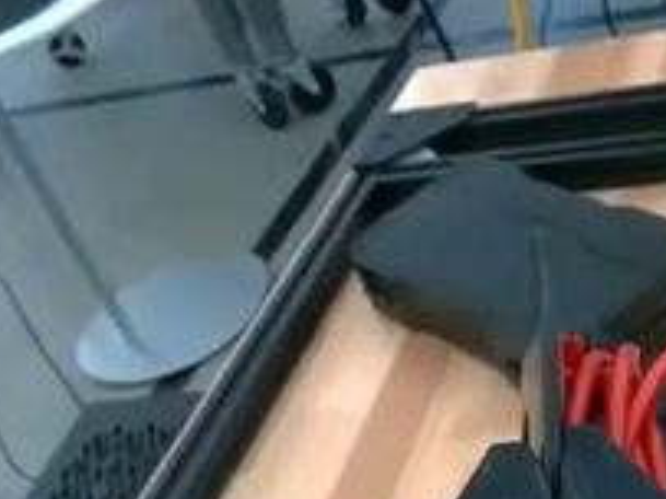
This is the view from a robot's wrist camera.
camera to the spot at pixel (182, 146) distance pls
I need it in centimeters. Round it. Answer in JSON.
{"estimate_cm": 280}
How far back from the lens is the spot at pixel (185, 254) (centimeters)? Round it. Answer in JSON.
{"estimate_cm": 228}
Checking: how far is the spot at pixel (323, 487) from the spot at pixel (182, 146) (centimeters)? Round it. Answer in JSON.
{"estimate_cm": 241}
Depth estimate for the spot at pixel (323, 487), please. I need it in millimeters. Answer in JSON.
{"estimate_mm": 441}
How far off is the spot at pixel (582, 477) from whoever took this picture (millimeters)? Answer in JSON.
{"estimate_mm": 89}
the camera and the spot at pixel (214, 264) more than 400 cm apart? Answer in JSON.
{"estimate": false}
